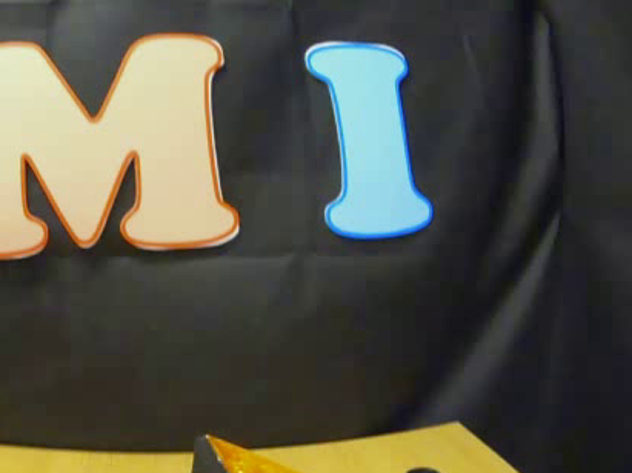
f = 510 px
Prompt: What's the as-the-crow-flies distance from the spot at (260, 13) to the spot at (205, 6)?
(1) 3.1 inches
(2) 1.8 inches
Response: (1)

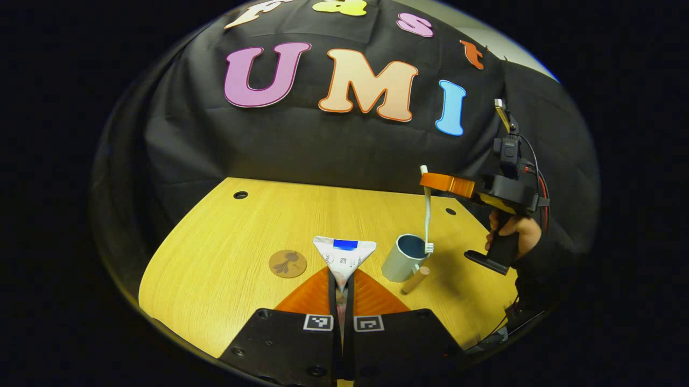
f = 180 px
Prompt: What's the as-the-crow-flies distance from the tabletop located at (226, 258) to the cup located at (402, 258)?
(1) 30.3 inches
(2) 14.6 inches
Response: (2)

